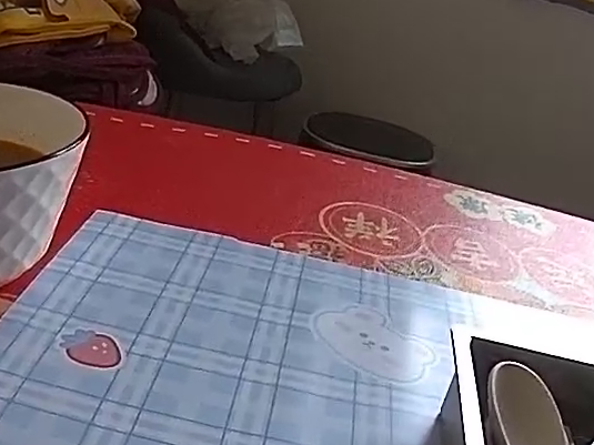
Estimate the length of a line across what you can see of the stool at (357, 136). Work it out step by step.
True size ≈ 22.5 cm
Opposite edges: (304, 124), (435, 155)
Apparent size = √((435 - 304)² + (155 - 124)²) = 135 px
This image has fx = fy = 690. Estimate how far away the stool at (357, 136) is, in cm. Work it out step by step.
Distance from the camera = focal length × true size / apparent size = 690 × 22.5 / 135 = 115.0 cm
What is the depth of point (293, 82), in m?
1.080
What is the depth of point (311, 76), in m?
1.210
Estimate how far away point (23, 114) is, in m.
0.344
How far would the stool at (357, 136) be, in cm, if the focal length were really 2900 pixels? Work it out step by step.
Distance from the camera = focal length × true size / apparent size = 2900 × 22.5 / 135 = 483.3 cm
